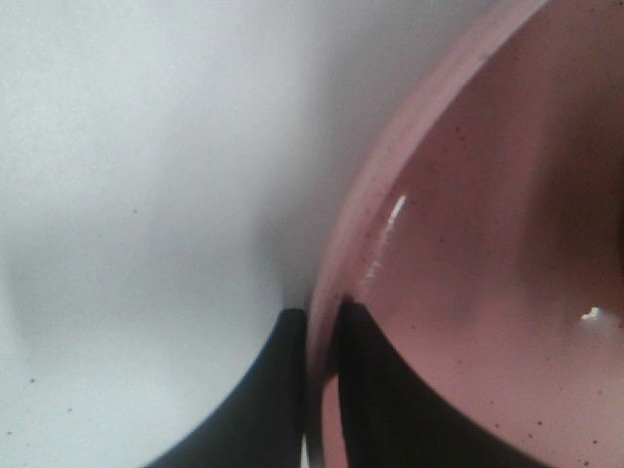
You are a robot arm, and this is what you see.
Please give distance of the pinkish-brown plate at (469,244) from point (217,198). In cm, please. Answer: 6.3 centimeters.
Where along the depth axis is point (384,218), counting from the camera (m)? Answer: 0.116 meters.
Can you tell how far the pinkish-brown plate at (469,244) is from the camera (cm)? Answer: 12.3 centimeters.
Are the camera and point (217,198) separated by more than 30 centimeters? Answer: No.
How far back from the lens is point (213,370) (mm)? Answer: 128 millimeters.
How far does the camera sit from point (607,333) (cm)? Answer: 13.6 centimeters.
